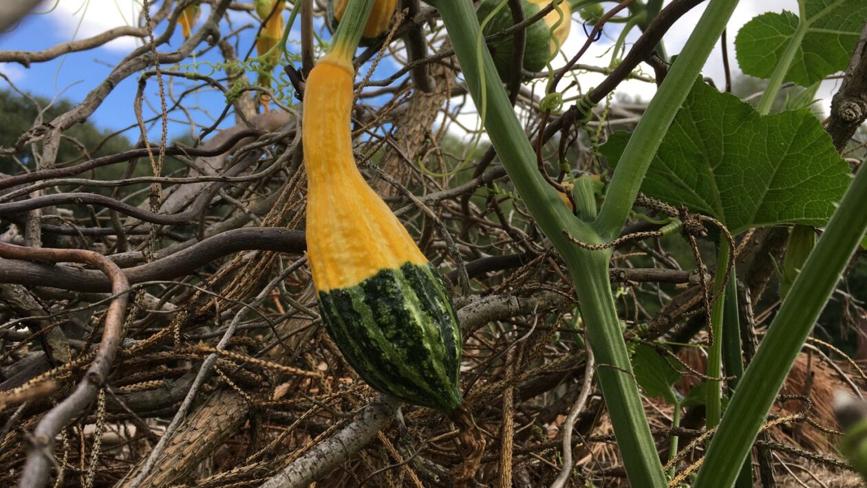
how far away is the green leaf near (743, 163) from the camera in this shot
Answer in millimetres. Maybe 508 mm.
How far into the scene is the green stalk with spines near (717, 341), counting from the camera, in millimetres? 535 mm.
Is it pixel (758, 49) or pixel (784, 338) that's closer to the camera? Pixel (784, 338), by the look of it.
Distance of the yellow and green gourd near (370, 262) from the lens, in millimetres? Around 403 mm.
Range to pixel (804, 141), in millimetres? Close to 493 mm.
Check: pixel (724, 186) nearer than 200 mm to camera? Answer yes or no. no
